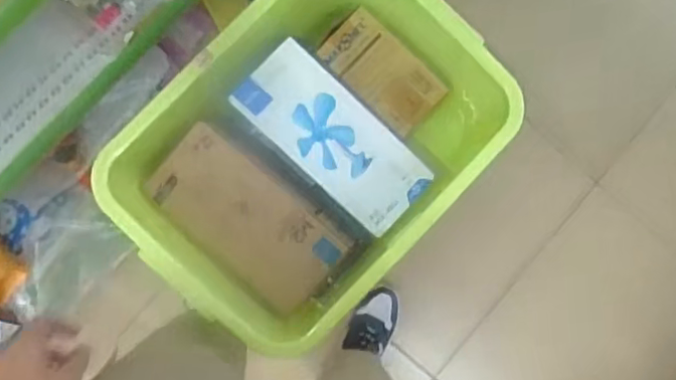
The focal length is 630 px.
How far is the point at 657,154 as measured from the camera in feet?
4.58

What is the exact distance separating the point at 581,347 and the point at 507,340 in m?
0.17

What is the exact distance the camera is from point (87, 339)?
156.0 cm

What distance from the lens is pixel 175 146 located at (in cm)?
89.8

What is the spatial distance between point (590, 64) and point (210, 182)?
994 millimetres

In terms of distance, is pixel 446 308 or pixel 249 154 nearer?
pixel 249 154

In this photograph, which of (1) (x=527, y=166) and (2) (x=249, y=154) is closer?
(2) (x=249, y=154)

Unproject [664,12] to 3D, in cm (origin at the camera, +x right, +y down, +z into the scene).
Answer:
(76.1, -41.7, 138.5)

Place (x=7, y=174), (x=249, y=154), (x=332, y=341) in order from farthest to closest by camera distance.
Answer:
1. (x=332, y=341)
2. (x=7, y=174)
3. (x=249, y=154)

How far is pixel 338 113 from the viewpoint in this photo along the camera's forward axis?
3.001 ft

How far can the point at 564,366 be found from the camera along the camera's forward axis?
1.41m

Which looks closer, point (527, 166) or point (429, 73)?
point (429, 73)

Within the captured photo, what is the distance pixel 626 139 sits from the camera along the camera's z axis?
1405 mm

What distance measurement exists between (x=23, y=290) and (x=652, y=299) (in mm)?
1297

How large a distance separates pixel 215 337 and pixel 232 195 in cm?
20.1

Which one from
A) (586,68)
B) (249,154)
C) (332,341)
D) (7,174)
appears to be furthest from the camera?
(586,68)

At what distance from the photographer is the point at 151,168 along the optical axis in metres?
0.90

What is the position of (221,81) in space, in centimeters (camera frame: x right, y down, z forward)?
(-15.4, -14.6, 88.1)

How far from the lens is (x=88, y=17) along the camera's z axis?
3.190 feet

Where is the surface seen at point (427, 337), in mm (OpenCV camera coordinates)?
(210, 347, 1453)

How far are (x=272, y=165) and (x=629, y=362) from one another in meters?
0.97

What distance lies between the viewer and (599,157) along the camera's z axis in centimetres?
141.6

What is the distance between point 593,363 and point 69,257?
3.738 ft
